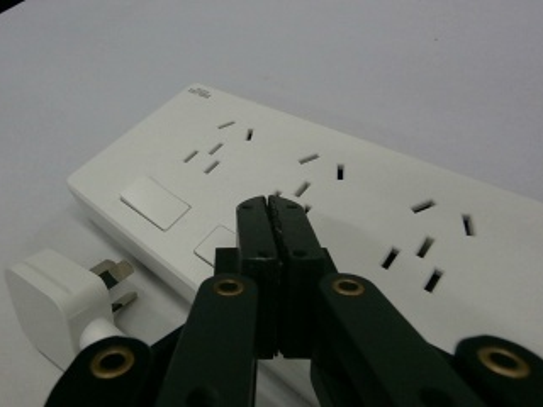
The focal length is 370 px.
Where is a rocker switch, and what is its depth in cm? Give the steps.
Position in the image: (155, 202)
Endpoints: (144, 216), (164, 188)
Apparent size = sqrt((164 - 144)^2 + (216 - 188)^2) = 34 px
Physical size: about 1.3 cm
Depth = focal length * physical size / apparent size = 370 * 1.3 / 34 = 14.1 cm
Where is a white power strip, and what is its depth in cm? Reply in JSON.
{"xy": [352, 204], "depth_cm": 12.4}
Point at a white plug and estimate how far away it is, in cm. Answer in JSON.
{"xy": [58, 309], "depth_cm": 10.8}
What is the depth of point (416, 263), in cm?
10.6
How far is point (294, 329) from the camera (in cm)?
7.7
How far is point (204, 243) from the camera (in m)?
0.124
